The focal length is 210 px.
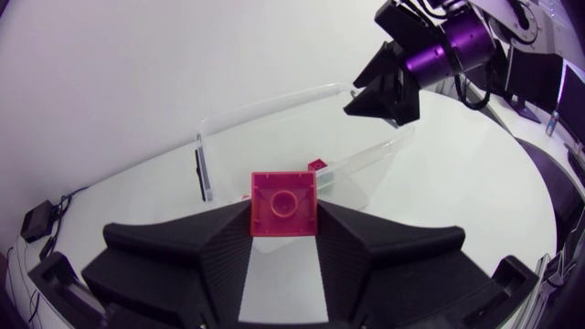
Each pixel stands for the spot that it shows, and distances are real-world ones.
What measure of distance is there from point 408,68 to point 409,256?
202mm

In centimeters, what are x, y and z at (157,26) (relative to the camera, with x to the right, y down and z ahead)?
(-29.6, -28.9, 35.6)

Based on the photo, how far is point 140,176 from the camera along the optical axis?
1.550 feet

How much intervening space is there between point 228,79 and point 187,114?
15.3 centimetres

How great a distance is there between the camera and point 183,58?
1.448 ft

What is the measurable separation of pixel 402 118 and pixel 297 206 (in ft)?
0.442

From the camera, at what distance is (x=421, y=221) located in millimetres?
312

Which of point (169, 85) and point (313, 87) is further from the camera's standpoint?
point (313, 87)

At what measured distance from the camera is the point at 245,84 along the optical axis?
0.570 m

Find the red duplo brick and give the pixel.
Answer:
(285, 203)

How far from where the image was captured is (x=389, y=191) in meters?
0.379

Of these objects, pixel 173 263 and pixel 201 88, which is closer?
pixel 173 263

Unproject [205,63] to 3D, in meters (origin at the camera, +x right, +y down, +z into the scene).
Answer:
(-0.204, -0.222, 0.478)

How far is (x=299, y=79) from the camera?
64.5 cm

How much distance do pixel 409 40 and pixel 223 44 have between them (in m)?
0.454

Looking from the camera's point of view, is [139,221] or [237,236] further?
[139,221]

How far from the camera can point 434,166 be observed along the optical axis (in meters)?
0.412

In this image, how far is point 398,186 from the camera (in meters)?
0.385
